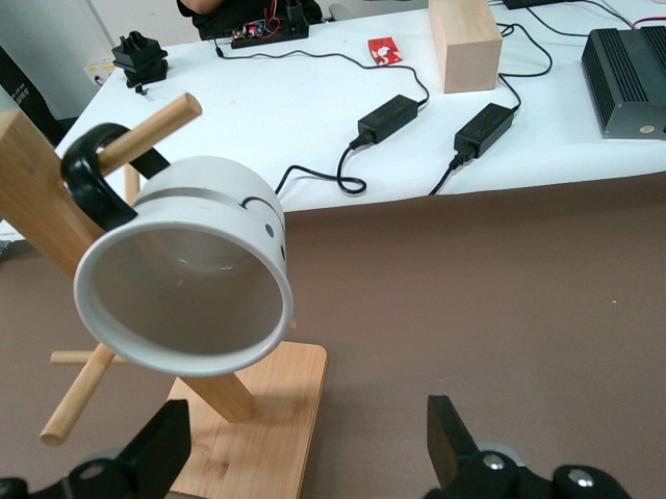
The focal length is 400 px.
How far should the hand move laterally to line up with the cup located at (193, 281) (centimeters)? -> 7.2 centimeters left.
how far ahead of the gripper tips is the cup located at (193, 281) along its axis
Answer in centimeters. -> 7.1 centimeters.
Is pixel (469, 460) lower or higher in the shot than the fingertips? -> Lower.
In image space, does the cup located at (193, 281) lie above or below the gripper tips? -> Above.
